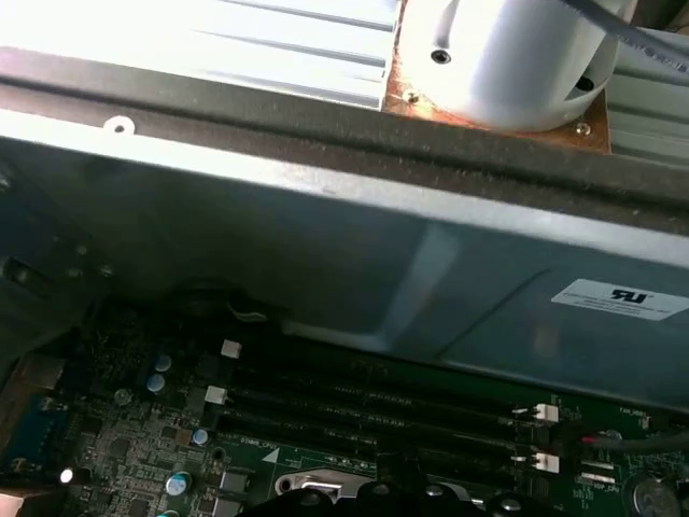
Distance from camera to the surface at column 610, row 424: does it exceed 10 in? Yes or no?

no

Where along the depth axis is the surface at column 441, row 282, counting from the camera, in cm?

I'd say 12.3 cm.

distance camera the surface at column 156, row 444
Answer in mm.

Its depth is about 186 mm.

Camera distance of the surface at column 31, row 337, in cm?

About 14.7 cm from the camera.

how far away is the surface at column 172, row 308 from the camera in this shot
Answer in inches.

Somewhere near 7.9 in.

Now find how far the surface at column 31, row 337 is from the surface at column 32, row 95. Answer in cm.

I get 10.7 cm.

